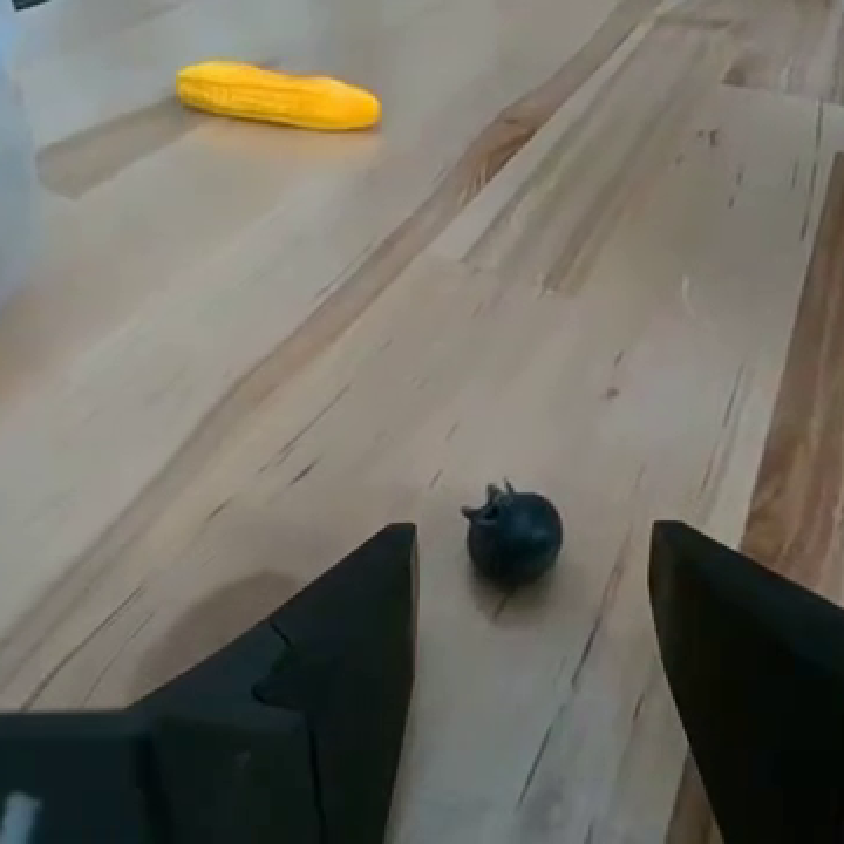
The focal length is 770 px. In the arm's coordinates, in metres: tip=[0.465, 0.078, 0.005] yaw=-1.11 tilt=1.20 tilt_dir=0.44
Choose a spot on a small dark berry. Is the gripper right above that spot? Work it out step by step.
Small dark berry: at (514, 538)
Spot straight below the gripper: (540, 583)
Error right in the picture ≈ -0.004 m
Error up in the picture ≈ 0.005 m
Picture right, in the arm's axes = (cos(yaw), sin(yaw)) = (cos(-1.11), sin(-1.11)) = (0.445, -0.896)
Picture up, in the arm's axes = (-sin(yaw), cos(yaw)) = (0.896, 0.445)
Move = error right × picture right + error up × picture up = -0.004 × (0.445, -0.896) + 0.005 × (0.896, 0.445) = (0.003, 0.006) m
Target = tip + move = (0.465, 0.078) + (0.003, 0.006) = (0.468, 0.084) m
Distance to move = √(0.003² + 0.006²) = 0.007 m
Lined up (within 0.02 m)? 0.007 < 0.02, so yes
